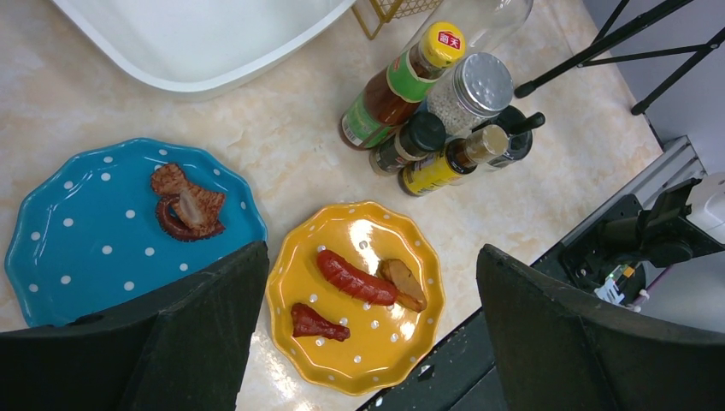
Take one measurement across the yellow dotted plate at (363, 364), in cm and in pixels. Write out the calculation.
Physical size ≈ 19.0 cm
Edges: (270, 311), (441, 286)
Apparent size = √((441 − 270)² + (311 − 286)²) = 173 px
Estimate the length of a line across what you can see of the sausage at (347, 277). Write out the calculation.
Physical size ≈ 9.3 cm
Edges: (316, 260), (394, 302)
Apparent size = √((394 − 316)² + (302 − 260)²) = 89 px
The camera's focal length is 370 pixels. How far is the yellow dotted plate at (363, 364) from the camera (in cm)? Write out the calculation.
Distance from the camera = focal length × physical size / apparent size = 370 × 19.0 / 173 = 40.6 cm
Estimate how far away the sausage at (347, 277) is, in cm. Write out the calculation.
Distance from the camera = focal length × physical size / apparent size = 370 × 9.3 / 89 = 38.7 cm
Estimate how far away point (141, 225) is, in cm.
33.4
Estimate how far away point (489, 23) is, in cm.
30.4
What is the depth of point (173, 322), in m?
0.079
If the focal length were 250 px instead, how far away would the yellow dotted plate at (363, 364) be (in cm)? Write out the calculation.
Distance from the camera = focal length × physical size / apparent size = 250 × 19.0 / 173 = 27.5 cm
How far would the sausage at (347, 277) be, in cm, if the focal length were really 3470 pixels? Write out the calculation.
Distance from the camera = focal length × physical size / apparent size = 3470 × 9.3 / 89 = 362.6 cm
